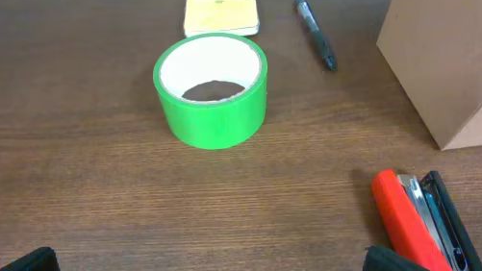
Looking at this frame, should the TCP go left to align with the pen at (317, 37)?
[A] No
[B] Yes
[A] No
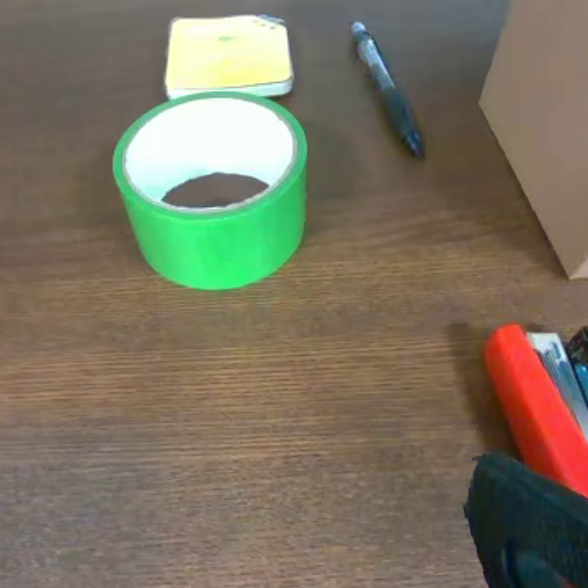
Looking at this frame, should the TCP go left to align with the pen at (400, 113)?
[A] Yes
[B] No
[B] No
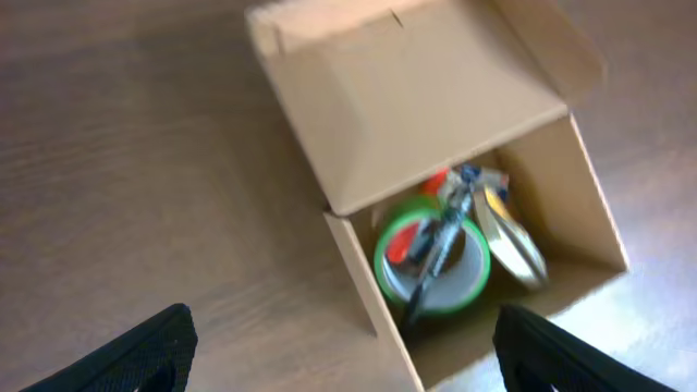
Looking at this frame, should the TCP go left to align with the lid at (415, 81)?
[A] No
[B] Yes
[A] No
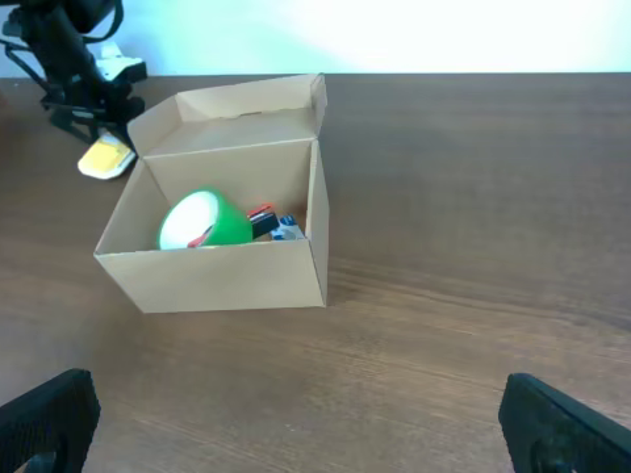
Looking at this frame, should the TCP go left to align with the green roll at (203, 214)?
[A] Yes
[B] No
[A] Yes
